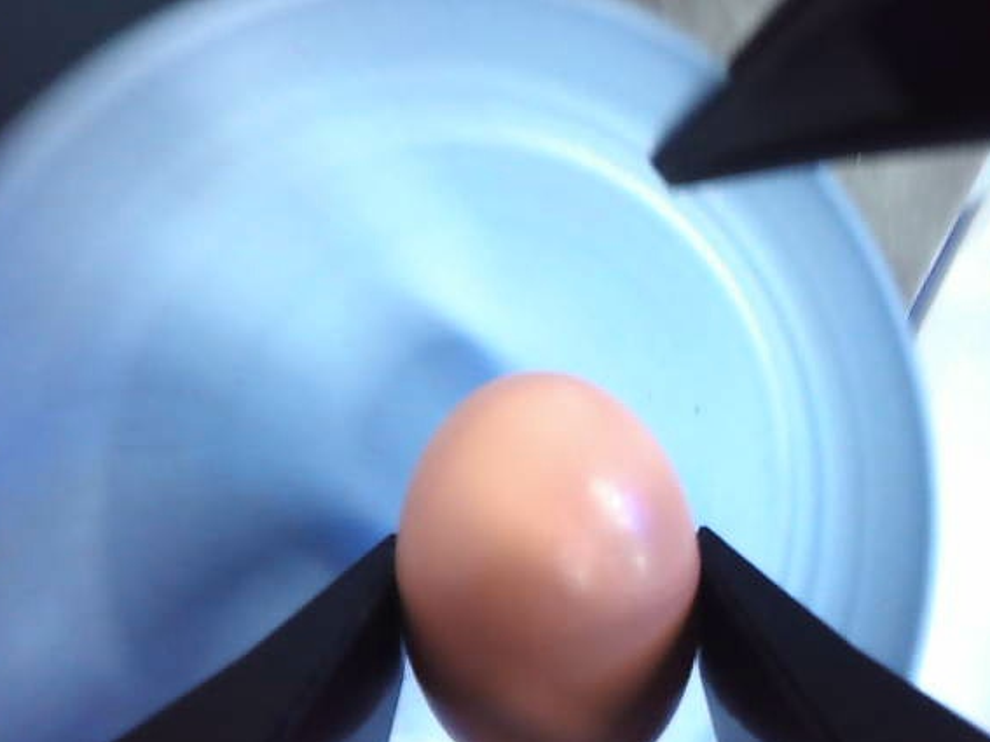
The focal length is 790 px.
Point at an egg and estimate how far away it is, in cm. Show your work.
Position in the image: (549, 554)
Edge pixels: (397, 576), (697, 576)
Apparent size = 697 − 397 = 300 px
Physical size ≈ 3.9 cm
Depth = focal length × physical size / apparent size = 790 × 3.9 / 300 = 10.3 cm
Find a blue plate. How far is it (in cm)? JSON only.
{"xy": [351, 191], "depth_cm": 17.2}
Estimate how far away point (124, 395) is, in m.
0.156
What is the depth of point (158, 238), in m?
0.159
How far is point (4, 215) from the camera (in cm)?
15.0
